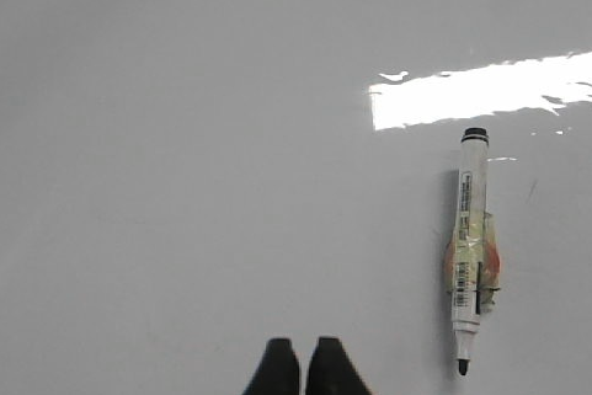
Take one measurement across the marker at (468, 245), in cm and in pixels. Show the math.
Actual size ~ 13.5 cm
Endpoints: (464, 374), (472, 128)
Apparent size = sqrt((472 - 464)**2 + (374 - 128)**2) = 246 px
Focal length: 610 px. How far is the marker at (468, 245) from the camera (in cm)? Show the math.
Distance = focal length * actual size / apparent size = 610 * 13.5 / 246 = 33.5 cm
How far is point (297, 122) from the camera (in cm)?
38.7
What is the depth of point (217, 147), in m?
0.38
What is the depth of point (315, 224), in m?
0.36
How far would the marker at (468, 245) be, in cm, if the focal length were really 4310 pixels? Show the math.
Distance = focal length * actual size / apparent size = 4310 * 13.5 / 246 = 236.5 cm
